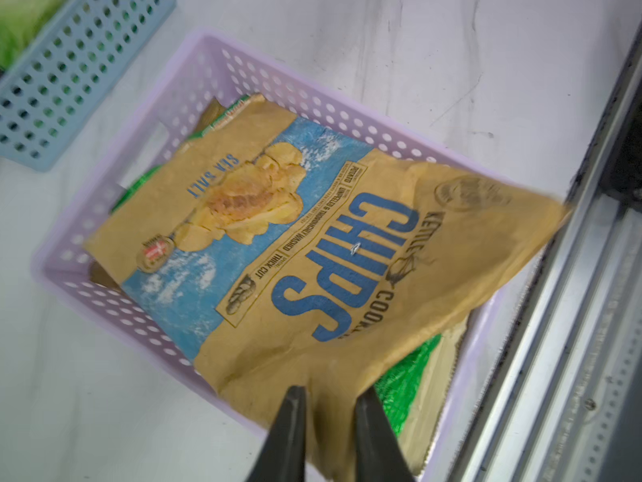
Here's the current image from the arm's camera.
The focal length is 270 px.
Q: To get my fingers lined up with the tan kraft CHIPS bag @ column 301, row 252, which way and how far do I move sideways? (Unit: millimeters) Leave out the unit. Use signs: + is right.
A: -8
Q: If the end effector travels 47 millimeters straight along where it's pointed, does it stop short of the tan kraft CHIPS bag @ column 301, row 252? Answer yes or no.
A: Yes.
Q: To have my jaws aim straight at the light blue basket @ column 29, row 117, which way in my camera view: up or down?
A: up
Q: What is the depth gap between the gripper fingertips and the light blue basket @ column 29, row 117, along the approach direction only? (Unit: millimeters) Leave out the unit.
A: 242
